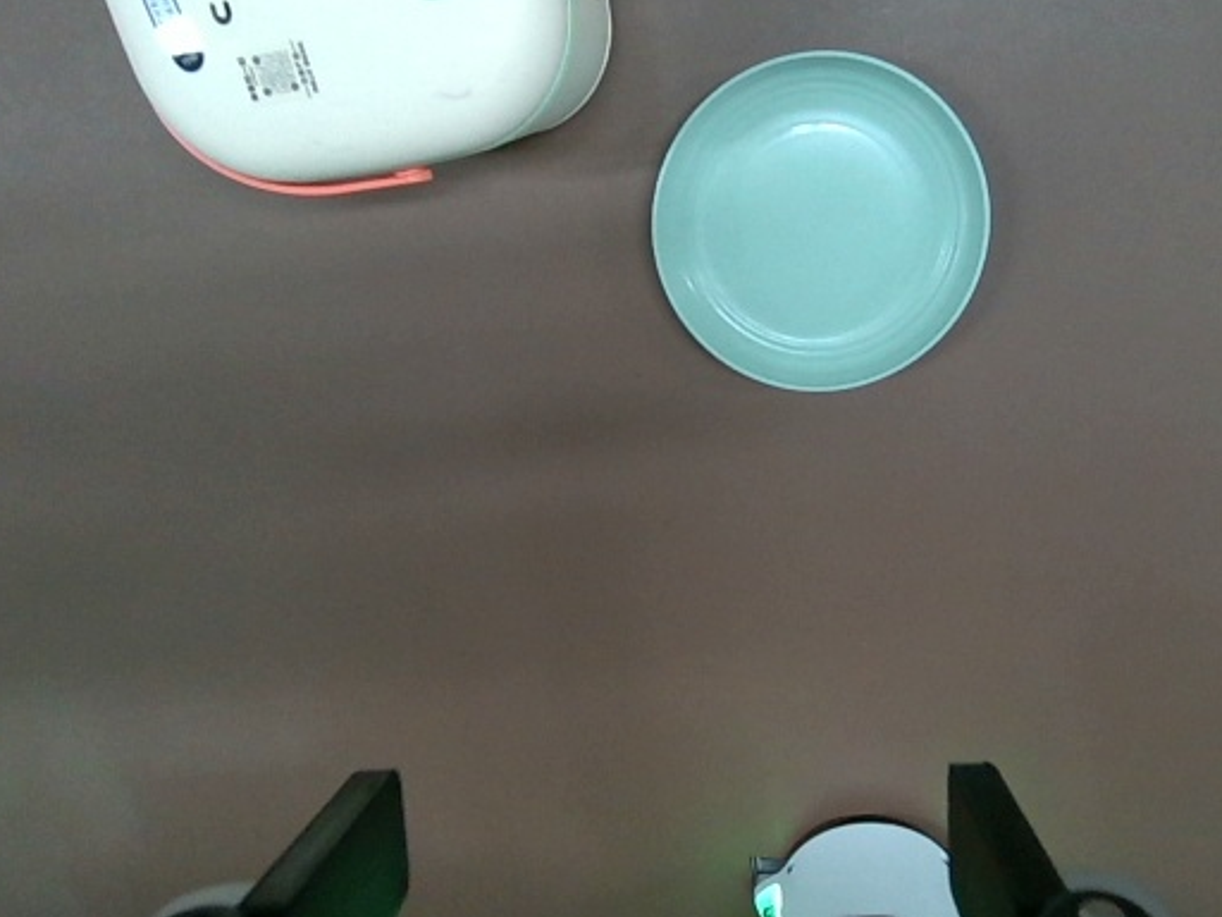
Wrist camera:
In a per-half count of items, which half's total, right or left, does the pale green round plate near [819, 204] not add to? Answer: Left
With the camera held level facing north, which way from centre lies the pale green round plate near [819, 204], east or west? Answer: East
